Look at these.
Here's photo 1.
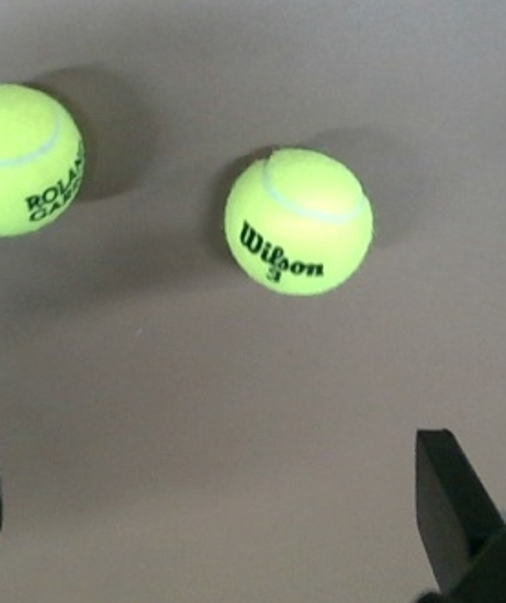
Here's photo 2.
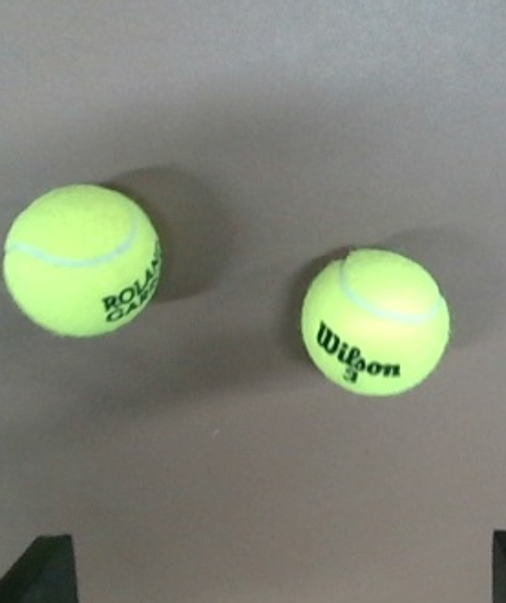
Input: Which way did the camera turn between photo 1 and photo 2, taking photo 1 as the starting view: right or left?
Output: left
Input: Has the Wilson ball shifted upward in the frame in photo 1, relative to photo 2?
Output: yes
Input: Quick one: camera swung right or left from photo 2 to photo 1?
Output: right
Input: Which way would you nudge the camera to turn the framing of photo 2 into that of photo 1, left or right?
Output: right
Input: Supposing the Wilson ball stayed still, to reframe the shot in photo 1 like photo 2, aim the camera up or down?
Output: up
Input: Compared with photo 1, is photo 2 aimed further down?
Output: no
